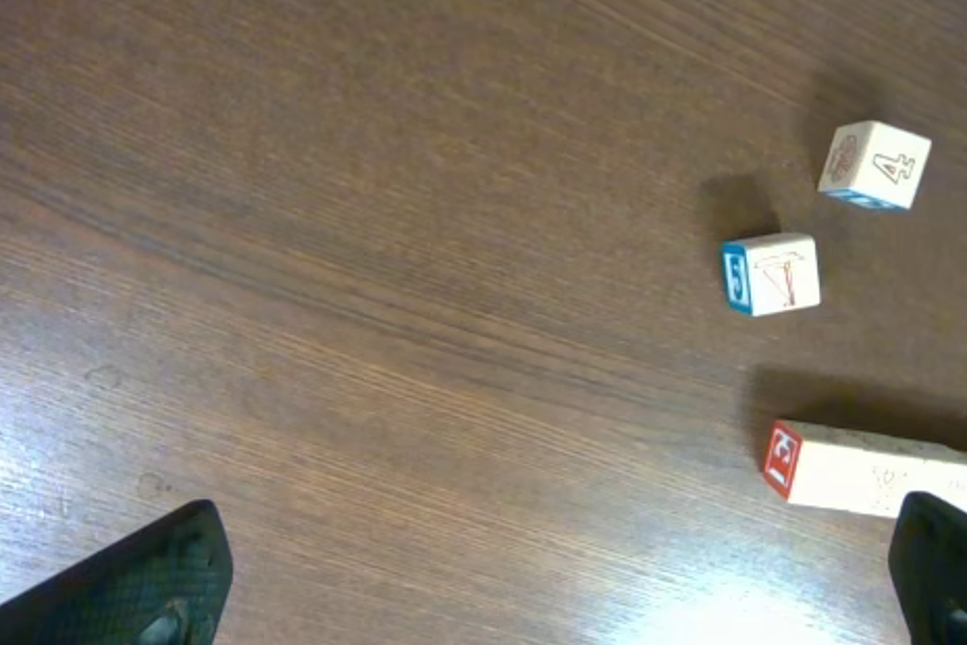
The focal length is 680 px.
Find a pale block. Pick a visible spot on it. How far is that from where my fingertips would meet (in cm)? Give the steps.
Where the fingertips would meet: pixel (558, 533), depth ≈ 9.5 cm
Pale block: pixel (768, 263), depth ≈ 28.2 cm
Ahead = object depth - fingertip depth = 28.2 - 9.5 = 18.7 cm
Right of the fingertips ≈ 8.6 cm
Down from the fingertips ≈ -4.7 cm
Total distance = sqrt(ahead^2 + right^2 + down^2) = sqrt(18.7^2 + 8.6^2 + (-4.7)^2) = 21.1 cm
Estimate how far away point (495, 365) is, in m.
0.304
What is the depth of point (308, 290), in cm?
29.0
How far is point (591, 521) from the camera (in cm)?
32.0
